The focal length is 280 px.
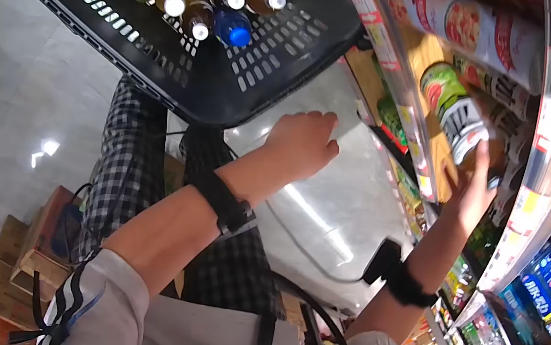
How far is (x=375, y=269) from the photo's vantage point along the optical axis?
34.5cm

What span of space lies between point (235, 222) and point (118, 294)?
124 millimetres

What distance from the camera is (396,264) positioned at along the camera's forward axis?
1.115 ft

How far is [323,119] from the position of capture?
0.321 metres

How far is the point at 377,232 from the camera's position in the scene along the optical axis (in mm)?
1649

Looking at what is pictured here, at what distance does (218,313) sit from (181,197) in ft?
0.651

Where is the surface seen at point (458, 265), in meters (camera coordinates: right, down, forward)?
(0.630, 0.315, 0.771)

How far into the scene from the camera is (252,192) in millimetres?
252

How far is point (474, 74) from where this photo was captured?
1.176 feet

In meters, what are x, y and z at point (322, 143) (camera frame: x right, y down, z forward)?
(0.052, -0.032, 0.306)

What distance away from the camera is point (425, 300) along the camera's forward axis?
0.300m

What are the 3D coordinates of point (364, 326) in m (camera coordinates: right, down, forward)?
(0.119, 0.203, 0.316)

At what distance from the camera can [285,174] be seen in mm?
271

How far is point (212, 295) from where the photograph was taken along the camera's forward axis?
1.351 ft
